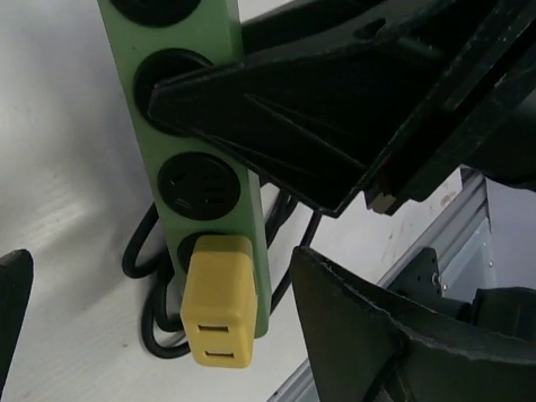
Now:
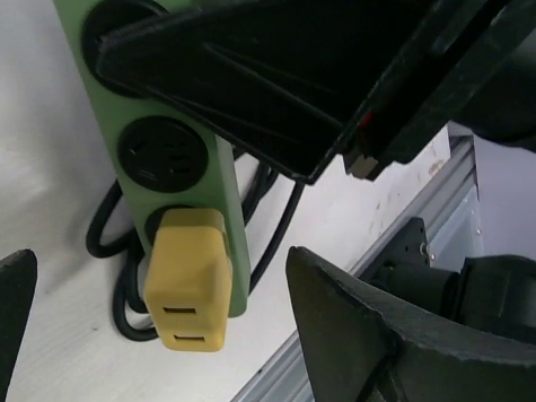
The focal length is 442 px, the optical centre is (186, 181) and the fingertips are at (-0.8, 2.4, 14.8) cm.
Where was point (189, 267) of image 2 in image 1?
[222, 289]
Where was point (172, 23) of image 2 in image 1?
[217, 75]
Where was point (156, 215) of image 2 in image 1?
[189, 240]
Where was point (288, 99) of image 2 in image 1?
[317, 143]
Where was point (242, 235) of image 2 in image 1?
[265, 258]
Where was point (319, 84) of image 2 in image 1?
[344, 130]
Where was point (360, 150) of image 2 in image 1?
[380, 188]
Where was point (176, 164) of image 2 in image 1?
[211, 195]
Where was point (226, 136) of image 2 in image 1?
[258, 171]
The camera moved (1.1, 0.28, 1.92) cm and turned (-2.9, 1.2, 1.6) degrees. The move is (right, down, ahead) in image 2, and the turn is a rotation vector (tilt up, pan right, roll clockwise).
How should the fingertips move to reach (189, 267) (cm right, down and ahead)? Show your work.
Same point in image 1: (222, 289)
Lens distortion: small
With the camera's turn undone = (222, 289) rotated by (2.9, -1.2, -1.6) degrees = (215, 265)
Parallax in x = 215 - 189 = 26 px
Pixels from centre = 215 - 186 = 29 px
Depth = (focal length × move right - pixels from centre × move ahead) / parallax = (442 × 1.1 - 29 × 1.92) / 26 = (486.2 - 55.68) / 26 = 430.52 / 26 = 16.6 cm
Right of the camera = (x - centre x) × depth / focal length = (189 - 186) × 16.6 / 442 = 0.1 cm
Down from the camera = (y - centre y) × depth / focal length = (267 - 181) × 16.6 / 442 = 3.2 cm
Offset = (right, down, depth) - fingertips = (0.1, 3.2, 16.6) - (-0.8, 2.4, 14.8) = (0.9, 0.8, 1.8) cm
Would the fingertips close on that exact spot? maybe
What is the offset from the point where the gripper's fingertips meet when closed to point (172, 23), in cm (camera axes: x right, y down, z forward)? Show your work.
Same point in image 1: (217, 75)
Lens distortion: small
With the camera's turn undone = (217, 75) rotated by (2.9, -1.2, -1.6) degrees = (205, 50)
Parallax in x = 205 - 172 = 33 px
Pixels from centre = 205 - 186 = 19 px
Depth = (focal length × move right - pixels from centre × move ahead) / parallax = (442 × 1.1 - 19 × 1.92) / 33 = (486.2 - 36.48) / 33 = 449.72 / 33 = 13.6 cm
Right of the camera = (x - centre x) × depth / focal length = (172 - 186) × 13.6 / 442 = -0.4 cm
Down from the camera = (y - centre y) × depth / focal length = (23 - 181) × 13.6 / 442 = -4.9 cm
Offset = (right, down, depth) - fingertips = (-0.4, -4.9, 13.6) - (-0.8, 2.4, 14.8) = (0.4, -7.3, -1.2) cm
Would the fingertips close on that exact spot? no
